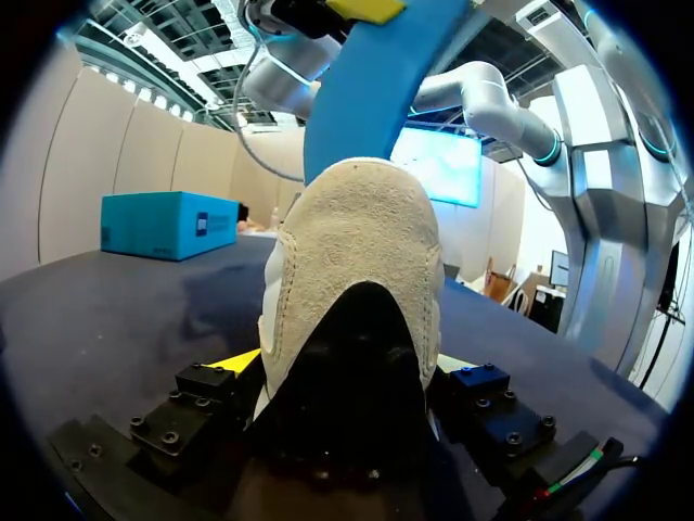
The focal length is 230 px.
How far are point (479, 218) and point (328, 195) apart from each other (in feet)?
8.273

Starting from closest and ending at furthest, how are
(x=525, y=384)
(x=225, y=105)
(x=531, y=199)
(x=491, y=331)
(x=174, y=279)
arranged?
(x=525, y=384)
(x=491, y=331)
(x=174, y=279)
(x=531, y=199)
(x=225, y=105)

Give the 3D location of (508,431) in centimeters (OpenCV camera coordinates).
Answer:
(4.5, 4.6, 3.9)

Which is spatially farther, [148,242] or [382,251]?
[148,242]

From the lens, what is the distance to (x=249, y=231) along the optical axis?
1707 millimetres

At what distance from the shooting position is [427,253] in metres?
0.083

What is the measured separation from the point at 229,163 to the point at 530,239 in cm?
391.7

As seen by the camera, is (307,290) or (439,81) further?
(439,81)

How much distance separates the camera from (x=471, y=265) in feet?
7.208

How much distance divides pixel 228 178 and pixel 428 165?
2.267 meters

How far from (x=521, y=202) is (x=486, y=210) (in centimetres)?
78.3

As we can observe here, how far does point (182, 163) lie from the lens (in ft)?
6.067

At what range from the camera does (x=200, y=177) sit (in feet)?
6.852

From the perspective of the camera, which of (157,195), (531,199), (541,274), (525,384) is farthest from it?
(531,199)

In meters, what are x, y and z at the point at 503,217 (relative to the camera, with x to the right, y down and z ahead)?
(1.855, -0.565, 2.175)

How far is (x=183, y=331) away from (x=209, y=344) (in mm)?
35

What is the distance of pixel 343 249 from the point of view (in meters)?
0.080

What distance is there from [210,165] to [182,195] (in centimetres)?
242.0

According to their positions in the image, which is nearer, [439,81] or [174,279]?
[174,279]

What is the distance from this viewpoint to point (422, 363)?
0.257 feet

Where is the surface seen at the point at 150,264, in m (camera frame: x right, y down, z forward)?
(-0.372, -0.003, 0.321)

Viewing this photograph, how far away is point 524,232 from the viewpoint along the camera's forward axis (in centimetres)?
231.6

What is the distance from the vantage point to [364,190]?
0.273 feet
